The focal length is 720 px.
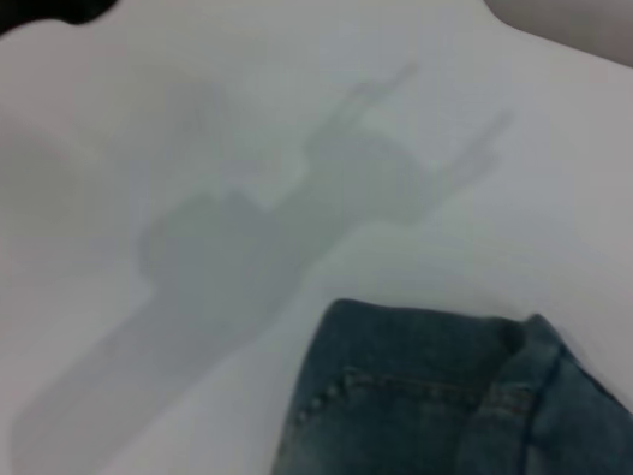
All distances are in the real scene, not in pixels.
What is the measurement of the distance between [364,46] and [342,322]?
20.1 centimetres

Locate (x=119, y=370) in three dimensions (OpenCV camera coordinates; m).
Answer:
(-0.097, 0.066, 0.366)

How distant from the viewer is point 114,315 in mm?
386

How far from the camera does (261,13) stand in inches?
19.64

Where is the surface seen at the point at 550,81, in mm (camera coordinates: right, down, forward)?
(130, -87, 403)

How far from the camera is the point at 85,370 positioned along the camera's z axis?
371 millimetres

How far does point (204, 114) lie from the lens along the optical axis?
455 mm

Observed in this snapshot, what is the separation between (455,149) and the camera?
0.39 meters

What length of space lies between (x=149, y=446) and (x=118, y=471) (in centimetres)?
1.7

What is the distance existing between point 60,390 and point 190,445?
8.0cm

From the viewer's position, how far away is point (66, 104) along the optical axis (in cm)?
49.3

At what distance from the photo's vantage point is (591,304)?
12.79 inches

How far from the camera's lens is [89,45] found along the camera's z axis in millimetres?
525

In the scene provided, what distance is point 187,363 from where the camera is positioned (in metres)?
0.36

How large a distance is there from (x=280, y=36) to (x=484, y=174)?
18.1cm

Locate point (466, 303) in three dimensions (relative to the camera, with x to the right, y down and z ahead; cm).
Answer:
(7.0, 3.1, 33.9)

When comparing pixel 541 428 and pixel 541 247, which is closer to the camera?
pixel 541 428

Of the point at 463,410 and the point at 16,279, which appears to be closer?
the point at 463,410

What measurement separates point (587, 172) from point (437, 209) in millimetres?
76

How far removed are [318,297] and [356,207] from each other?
5.6 centimetres
